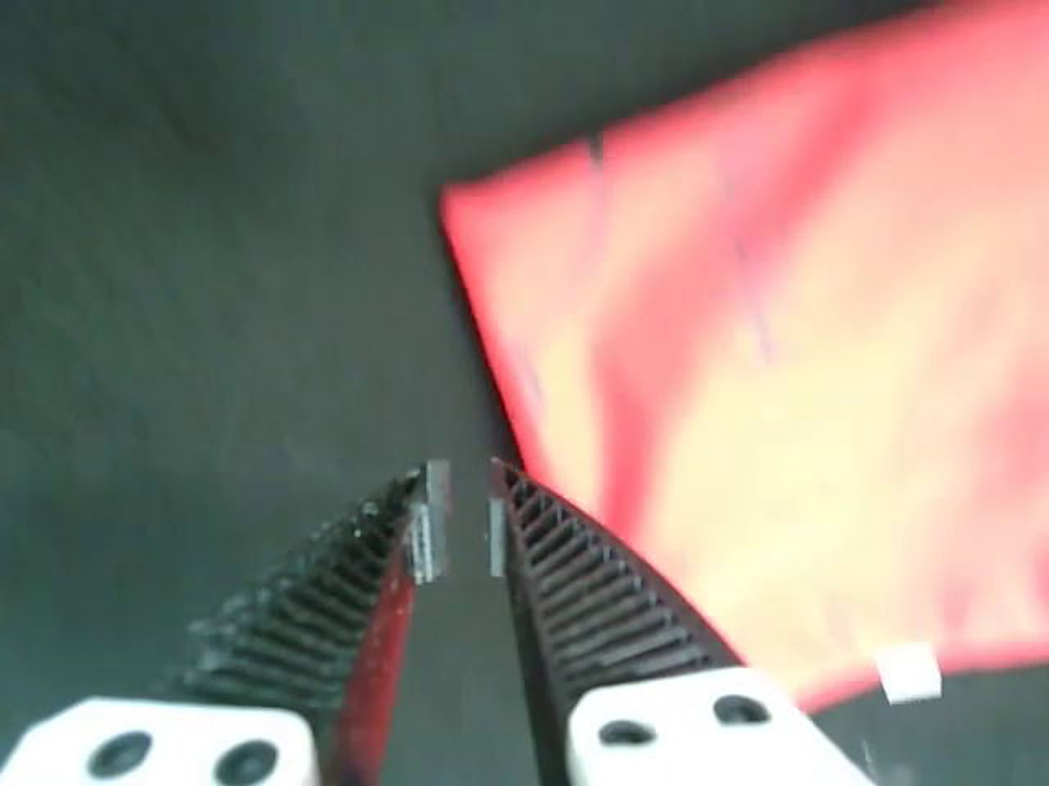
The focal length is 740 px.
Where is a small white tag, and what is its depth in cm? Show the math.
Location: (908, 670)
Edges: (881, 677), (938, 669)
Size in pixels = sqrt((938 - 881)**2 + (677 - 669)**2) = 58 px
Real size ~ 1.7 cm
Depth = focal length * real size / size in pixels = 740 * 1.7 / 58 = 21.7 cm
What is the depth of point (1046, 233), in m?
0.188
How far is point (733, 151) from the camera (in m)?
0.184
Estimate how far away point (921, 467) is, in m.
0.207
